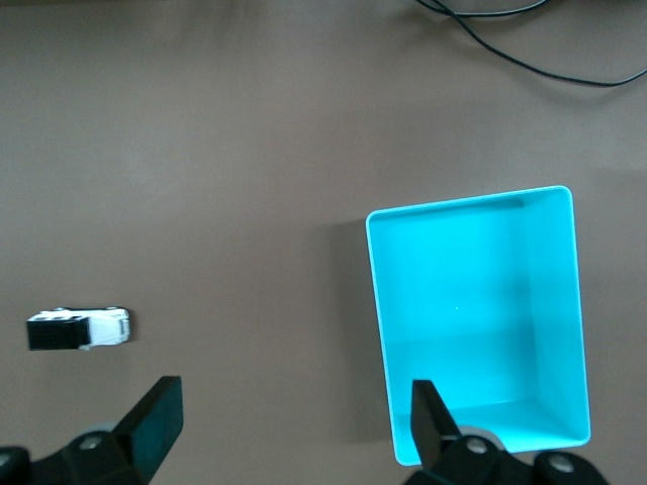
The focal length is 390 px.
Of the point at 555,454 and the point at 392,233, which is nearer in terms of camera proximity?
the point at 555,454

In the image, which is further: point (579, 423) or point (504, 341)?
point (504, 341)

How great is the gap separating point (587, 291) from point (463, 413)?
0.833 feet

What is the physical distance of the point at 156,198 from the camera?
564 mm

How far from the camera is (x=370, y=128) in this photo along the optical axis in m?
0.55

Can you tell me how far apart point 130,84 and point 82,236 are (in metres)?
0.23

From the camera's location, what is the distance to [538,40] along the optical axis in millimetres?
535

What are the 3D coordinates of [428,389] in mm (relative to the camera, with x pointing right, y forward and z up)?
(36, 135, -51)

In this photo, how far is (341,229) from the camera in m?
0.56

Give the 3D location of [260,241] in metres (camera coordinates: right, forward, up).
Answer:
(-0.095, 0.567, 0.003)

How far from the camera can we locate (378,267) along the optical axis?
1.854 ft

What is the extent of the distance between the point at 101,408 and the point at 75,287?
19.1 centimetres

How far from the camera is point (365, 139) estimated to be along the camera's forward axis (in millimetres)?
552

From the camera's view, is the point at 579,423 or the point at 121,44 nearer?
the point at 579,423

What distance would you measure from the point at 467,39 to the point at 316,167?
0.27 meters

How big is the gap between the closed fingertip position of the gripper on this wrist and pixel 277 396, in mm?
458

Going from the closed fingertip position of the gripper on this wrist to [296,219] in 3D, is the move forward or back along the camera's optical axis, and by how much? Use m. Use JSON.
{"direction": "forward", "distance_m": 0.399}

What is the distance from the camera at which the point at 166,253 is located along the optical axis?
57.1 cm

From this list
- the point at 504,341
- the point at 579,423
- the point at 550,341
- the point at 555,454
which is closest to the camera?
the point at 555,454

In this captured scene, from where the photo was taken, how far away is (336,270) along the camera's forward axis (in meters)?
0.57

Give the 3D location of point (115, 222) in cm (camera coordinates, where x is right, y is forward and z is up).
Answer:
(-30.8, 56.9, 3.1)

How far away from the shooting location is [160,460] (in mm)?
128

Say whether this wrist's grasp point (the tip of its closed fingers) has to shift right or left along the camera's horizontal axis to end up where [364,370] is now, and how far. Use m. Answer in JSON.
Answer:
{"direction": "right", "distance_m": 0.068}

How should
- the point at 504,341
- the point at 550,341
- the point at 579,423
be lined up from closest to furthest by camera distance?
the point at 579,423 → the point at 550,341 → the point at 504,341

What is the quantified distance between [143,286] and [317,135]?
1.109 ft

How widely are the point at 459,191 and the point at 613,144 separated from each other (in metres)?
0.22

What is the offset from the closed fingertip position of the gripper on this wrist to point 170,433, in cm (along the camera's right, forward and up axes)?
(-4.5, -2.4, -0.9)
